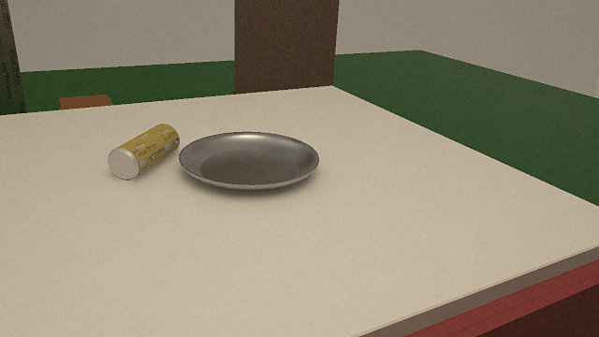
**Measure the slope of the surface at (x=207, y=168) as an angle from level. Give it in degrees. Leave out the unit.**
0

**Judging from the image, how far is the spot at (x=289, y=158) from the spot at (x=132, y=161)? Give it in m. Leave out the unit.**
0.261

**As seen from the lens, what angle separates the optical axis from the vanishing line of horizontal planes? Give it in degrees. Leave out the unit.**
24

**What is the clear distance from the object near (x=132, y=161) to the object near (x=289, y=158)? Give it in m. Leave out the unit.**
0.025

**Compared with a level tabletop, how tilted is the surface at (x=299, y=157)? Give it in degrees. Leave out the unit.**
25

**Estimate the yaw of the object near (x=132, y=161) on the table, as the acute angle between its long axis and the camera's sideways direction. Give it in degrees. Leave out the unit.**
74

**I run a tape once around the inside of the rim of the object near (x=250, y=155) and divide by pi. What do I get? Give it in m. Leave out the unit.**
0.222

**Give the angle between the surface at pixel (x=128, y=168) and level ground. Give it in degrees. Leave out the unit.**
90

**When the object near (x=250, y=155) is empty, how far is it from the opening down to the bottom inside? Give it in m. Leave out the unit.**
0.022

